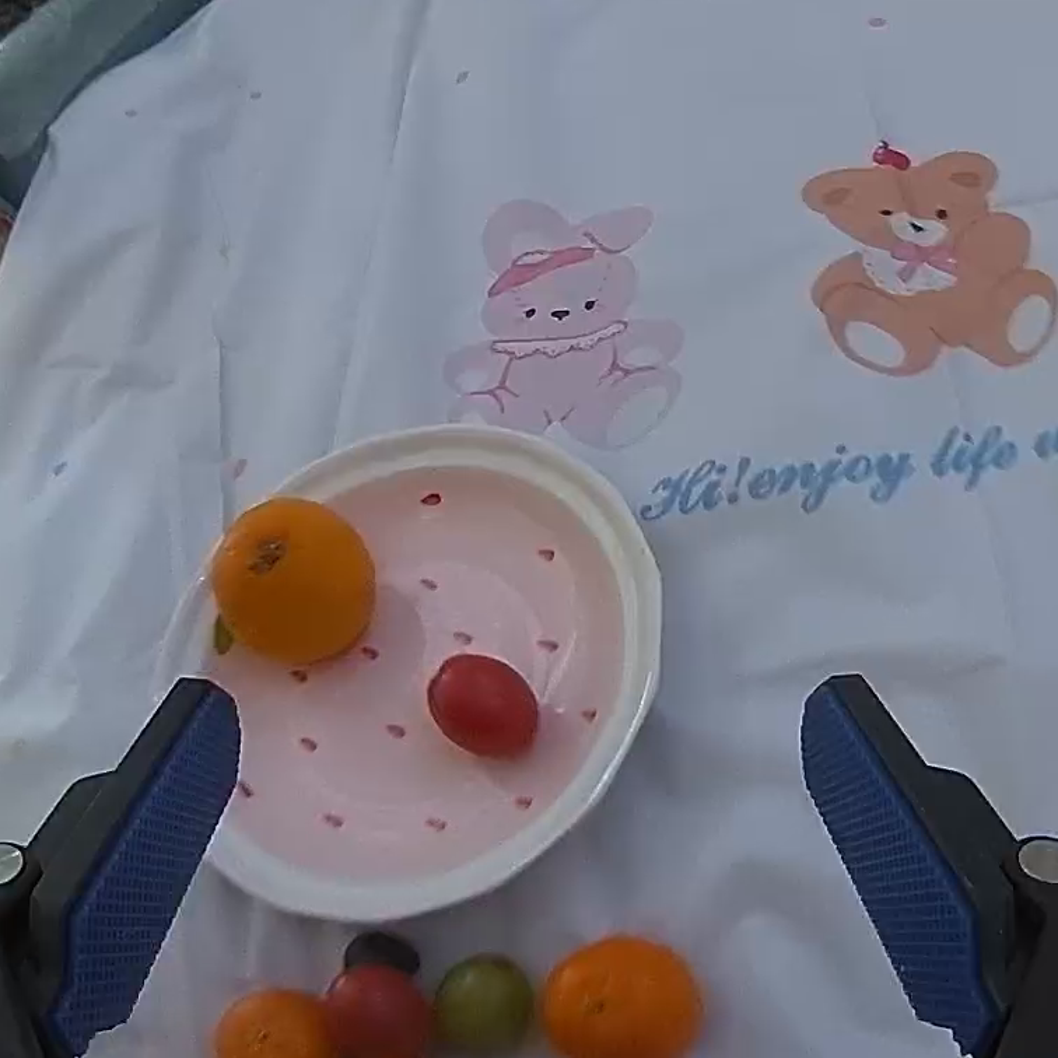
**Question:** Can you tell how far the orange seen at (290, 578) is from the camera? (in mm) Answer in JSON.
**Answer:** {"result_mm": 303}

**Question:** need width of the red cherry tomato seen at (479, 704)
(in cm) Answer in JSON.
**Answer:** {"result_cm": 4}

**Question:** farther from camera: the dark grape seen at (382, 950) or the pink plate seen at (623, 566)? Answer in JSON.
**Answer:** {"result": "pink plate"}

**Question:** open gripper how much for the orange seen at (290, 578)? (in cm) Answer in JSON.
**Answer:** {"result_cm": 7}

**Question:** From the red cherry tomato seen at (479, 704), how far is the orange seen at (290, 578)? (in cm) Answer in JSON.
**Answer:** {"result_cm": 8}

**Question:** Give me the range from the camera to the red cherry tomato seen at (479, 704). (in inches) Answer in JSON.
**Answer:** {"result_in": 11}

